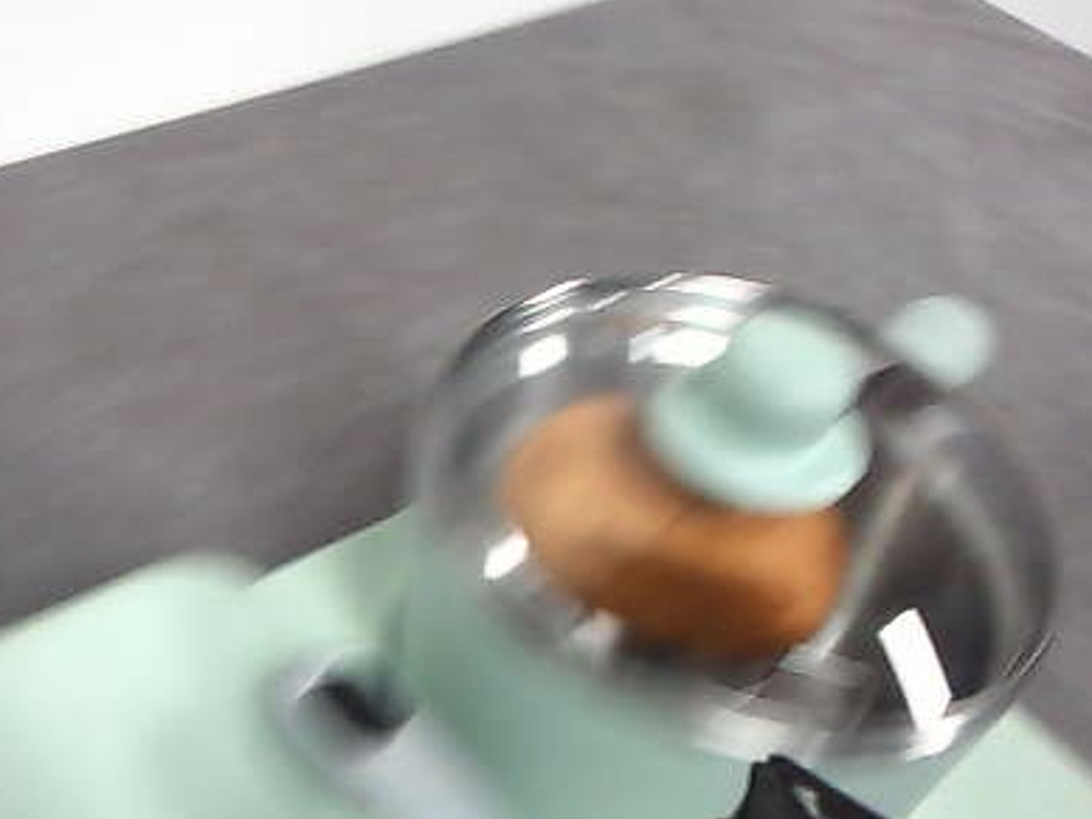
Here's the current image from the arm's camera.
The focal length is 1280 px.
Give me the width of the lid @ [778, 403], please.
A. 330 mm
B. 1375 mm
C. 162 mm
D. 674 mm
C. 162 mm
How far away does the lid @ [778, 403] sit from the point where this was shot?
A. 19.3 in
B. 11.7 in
B. 11.7 in
